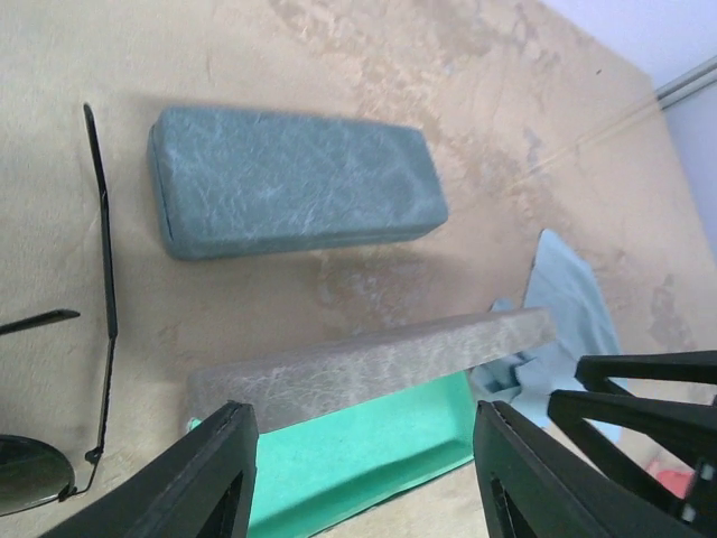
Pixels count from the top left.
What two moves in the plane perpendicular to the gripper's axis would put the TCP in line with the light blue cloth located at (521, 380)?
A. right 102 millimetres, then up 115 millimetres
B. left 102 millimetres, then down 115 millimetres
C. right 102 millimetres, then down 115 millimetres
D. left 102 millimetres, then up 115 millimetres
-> C.
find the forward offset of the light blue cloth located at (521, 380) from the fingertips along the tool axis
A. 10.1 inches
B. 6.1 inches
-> B.
